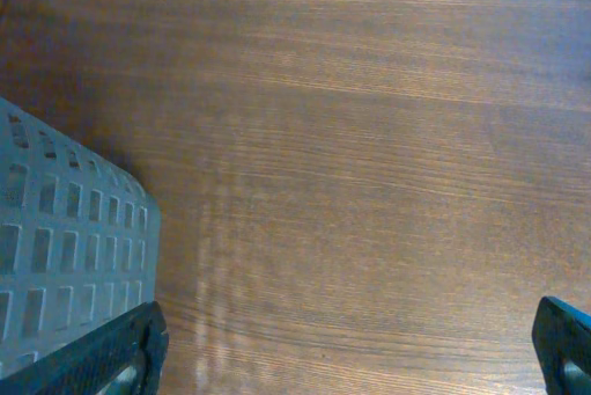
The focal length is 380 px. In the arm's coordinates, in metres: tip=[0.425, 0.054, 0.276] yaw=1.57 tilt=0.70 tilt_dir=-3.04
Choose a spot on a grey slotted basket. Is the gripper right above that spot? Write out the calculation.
Grey slotted basket: at (69, 213)
Where the gripper would land: (375, 290)
Error right in the image ~ -0.209 m
Error up in the image ~ 0.053 m
Image right, in the arm's axes = (cos(yaw), sin(yaw)) = (cos(1.57), sin(1.57)) = (0.001, 1.000)
Image up, in the arm's axes = (-sin(yaw), cos(yaw)) = (-1.000, 0.001)
Move = error right * image right + error up * image up = -0.209 * (0.001, 1.000) + 0.053 * (-1.000, 0.001) = (-0.053, -0.209) m
Target = tip + move = (0.425, 0.054) + (-0.053, -0.209) = (0.372, -0.155) m
Distance to move = sqrt((-0.053)**2 + (-0.209)**2) = 0.216 m
Lined up (within 0.02 m)? 0.216 >= 0.02, so no
